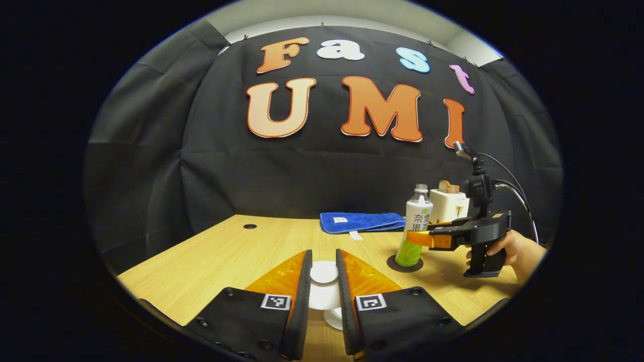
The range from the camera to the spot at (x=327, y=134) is 61.2 centimeters.
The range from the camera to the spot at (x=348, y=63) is 53.6 centimeters.
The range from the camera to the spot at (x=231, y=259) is 31.3 centimeters.
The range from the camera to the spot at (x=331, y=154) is 62.7 centimeters.
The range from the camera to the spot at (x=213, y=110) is 53.8 centimeters.
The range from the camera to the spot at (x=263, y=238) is 47.1 centimeters.
